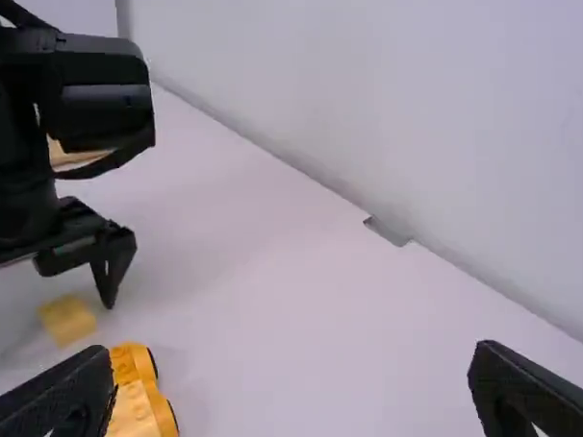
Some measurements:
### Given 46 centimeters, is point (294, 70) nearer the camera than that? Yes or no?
No.

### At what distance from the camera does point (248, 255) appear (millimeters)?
Roughly 434 millimeters from the viewpoint.

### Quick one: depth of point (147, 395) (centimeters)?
The camera is 25.1 centimeters from point (147, 395).

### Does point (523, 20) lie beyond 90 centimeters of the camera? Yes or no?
No.

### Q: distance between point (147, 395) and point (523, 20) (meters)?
Estimated: 0.469 meters.

